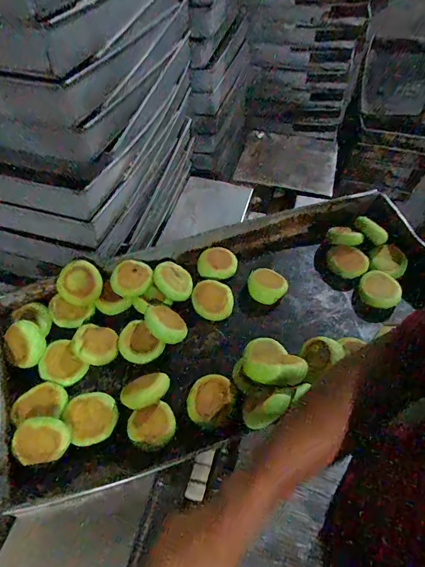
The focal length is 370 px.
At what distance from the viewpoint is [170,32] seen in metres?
0.813

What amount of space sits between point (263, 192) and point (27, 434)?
714mm

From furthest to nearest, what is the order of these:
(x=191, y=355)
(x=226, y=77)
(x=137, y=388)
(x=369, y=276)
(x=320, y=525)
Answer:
(x=226, y=77)
(x=369, y=276)
(x=191, y=355)
(x=137, y=388)
(x=320, y=525)

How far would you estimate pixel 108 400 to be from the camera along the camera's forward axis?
0.593 meters

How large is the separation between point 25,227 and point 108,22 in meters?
0.444

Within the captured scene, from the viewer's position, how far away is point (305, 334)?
673 millimetres

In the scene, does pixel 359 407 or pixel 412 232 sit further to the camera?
pixel 412 232

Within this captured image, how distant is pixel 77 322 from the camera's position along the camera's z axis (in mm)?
679

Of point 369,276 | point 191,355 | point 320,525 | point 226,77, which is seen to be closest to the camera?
point 320,525

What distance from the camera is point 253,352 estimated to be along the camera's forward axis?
56.9 cm

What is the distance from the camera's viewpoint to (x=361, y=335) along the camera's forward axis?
26.38 inches

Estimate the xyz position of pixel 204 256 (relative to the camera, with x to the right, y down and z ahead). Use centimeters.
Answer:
(-1.6, -5.4, 73.8)

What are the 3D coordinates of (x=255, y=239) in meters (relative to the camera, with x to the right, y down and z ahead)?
(0.091, -0.094, 0.788)

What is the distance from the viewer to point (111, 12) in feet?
2.410

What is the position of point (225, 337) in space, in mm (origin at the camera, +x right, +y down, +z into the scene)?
(23, 98, 668)

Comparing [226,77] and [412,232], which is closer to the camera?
[412,232]

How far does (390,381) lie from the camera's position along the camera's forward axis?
21.20 inches

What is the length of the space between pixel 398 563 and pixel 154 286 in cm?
52.8

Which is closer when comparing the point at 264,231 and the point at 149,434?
the point at 149,434

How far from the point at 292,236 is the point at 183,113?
48.6cm

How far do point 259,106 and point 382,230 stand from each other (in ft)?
1.653

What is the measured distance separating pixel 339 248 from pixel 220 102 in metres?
0.546

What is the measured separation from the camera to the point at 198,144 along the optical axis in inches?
44.13
